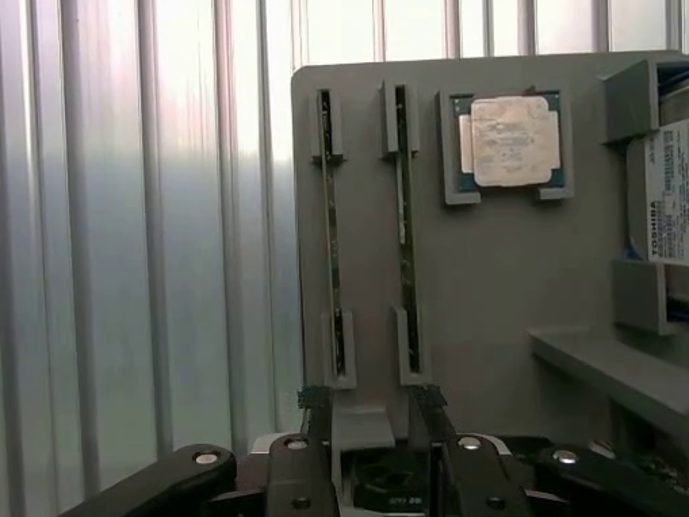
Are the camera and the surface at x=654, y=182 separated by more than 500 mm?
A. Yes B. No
B
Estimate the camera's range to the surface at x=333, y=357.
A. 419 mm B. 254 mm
B
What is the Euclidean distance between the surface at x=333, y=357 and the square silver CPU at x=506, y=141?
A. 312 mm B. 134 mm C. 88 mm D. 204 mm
B
